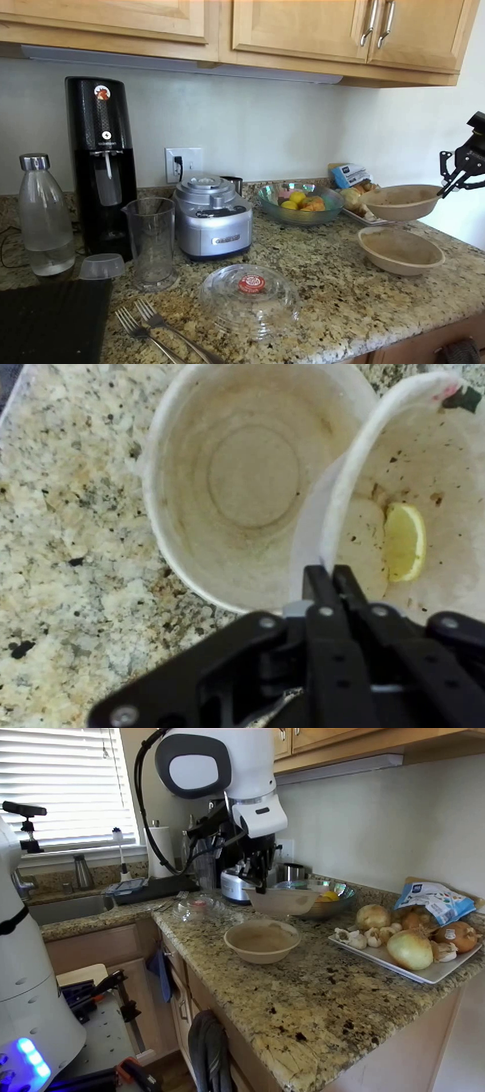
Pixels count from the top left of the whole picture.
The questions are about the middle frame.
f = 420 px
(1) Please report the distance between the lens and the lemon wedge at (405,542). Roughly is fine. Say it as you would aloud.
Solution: Nine inches
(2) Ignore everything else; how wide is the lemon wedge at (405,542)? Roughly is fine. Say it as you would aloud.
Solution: One inch
